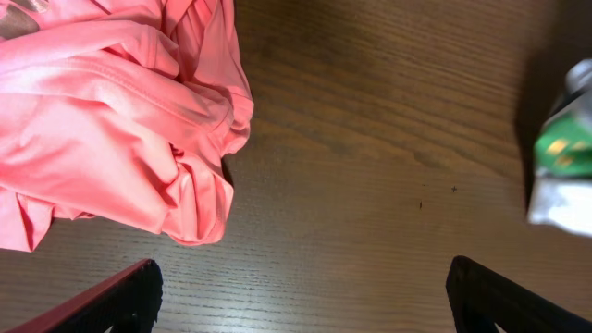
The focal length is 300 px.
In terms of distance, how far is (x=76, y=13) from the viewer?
0.590 feet

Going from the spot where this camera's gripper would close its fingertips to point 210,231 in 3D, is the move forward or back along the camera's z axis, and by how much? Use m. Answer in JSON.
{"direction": "forward", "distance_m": 0.120}

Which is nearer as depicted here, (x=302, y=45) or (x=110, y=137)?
(x=110, y=137)

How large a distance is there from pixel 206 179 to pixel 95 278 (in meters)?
0.113

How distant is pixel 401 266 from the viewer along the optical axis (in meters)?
0.278

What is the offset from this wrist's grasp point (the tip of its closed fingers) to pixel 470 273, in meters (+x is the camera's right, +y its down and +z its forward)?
(0.049, -0.004, -0.012)

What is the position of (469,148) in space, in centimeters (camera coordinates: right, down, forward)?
(16.4, -1.8, 28.7)

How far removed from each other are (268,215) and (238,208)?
0.026 meters

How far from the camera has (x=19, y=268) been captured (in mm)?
210

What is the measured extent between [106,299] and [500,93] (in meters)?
0.344

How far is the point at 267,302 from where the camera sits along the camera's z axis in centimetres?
25.2

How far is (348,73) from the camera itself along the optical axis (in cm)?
25.5

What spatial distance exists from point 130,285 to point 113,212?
134 millimetres

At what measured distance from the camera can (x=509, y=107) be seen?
29.4cm

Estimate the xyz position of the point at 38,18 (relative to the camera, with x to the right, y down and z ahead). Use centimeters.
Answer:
(-15.3, -8.7, 17.6)

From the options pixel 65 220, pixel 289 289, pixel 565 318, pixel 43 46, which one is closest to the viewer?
pixel 565 318

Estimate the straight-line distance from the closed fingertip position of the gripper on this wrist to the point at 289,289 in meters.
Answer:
0.176

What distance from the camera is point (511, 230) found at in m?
0.304

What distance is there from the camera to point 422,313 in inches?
11.28

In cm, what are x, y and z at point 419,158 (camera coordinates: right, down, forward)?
(11.1, -0.8, 27.5)

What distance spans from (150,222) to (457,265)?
0.591ft

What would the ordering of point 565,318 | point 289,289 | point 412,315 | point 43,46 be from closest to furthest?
point 565,318 → point 43,46 → point 289,289 → point 412,315

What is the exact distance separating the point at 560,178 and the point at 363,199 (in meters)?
0.186

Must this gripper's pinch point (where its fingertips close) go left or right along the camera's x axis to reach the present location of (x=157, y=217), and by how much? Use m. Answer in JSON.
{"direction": "left", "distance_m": 0.091}

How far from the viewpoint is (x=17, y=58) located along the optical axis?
0.532 feet

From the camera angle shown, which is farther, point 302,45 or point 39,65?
point 302,45

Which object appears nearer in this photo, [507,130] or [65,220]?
[65,220]
